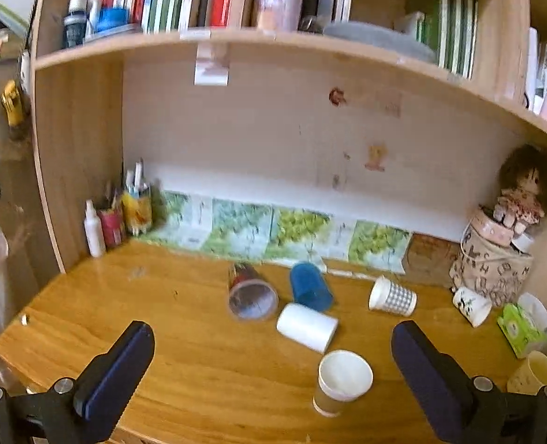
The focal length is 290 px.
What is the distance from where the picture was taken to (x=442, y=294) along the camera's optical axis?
615mm

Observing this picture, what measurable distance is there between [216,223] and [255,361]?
0.412m

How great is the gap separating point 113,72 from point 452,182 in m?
0.865

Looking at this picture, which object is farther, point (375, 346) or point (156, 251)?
point (156, 251)

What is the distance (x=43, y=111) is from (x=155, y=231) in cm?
43.1

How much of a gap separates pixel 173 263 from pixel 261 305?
0.232m

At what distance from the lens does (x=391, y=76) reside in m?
0.531

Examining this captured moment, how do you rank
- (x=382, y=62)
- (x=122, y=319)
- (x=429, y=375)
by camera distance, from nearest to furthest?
(x=429, y=375) < (x=382, y=62) < (x=122, y=319)

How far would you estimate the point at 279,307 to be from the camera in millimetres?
526

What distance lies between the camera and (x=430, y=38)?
0.376 metres

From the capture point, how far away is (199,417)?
1.004ft

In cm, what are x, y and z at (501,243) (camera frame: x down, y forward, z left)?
(4.1, 53.0, -54.9)

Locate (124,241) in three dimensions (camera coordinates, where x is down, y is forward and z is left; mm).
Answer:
(44, 658, 377)

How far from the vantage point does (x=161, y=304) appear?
490 millimetres

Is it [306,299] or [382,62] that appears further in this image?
[306,299]

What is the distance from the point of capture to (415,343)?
8.7 centimetres

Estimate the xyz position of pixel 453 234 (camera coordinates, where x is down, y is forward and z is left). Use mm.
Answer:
(27, 659, -480)

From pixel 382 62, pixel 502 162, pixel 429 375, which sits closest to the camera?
pixel 429 375

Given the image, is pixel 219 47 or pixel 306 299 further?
pixel 306 299

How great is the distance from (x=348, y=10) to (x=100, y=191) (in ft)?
2.142

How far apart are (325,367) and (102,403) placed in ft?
1.033

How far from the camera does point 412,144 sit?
58.9 cm

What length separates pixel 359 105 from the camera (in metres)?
0.573
